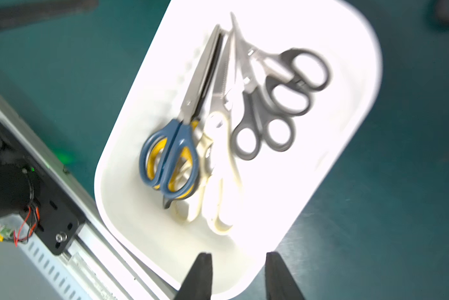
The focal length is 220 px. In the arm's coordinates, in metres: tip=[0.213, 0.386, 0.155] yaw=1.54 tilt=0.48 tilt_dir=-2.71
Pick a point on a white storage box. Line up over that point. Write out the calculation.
White storage box: at (336, 38)
Going straight down, the gripper lands at: (261, 193)
Gap right in the picture ≈ 0.064 m
Gap up in the picture ≈ 0.135 m
Picture right, in the arm's axes = (cos(yaw), sin(yaw)) = (cos(1.54), sin(1.54)) = (0.031, 1.000)
Picture up, in the arm's axes = (-sin(yaw), cos(yaw)) = (-1.000, 0.031)
Move = gap right × picture right + gap up × picture up = 0.064 × (0.031, 1.000) + 0.135 × (-1.000, 0.031) = (-0.133, 0.068) m
New position = tip + move = (0.213, 0.386) + (-0.133, 0.068) = (0.080, 0.454) m
Distance to move = √((-0.133)² + 0.068²) = 0.149 m
Lined up before the move (within 0.02 m)? 0.149 ≥ 0.02, so no
